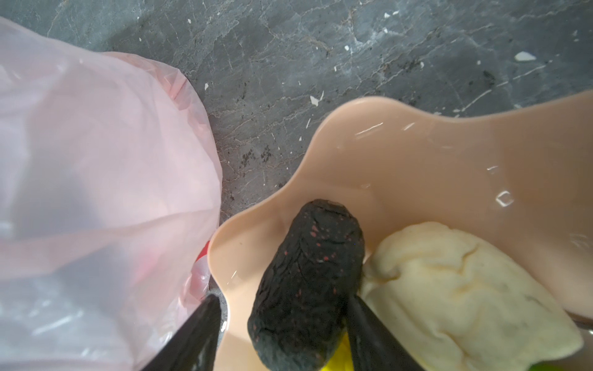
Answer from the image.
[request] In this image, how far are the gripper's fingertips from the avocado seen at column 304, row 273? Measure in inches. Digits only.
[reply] 0.7
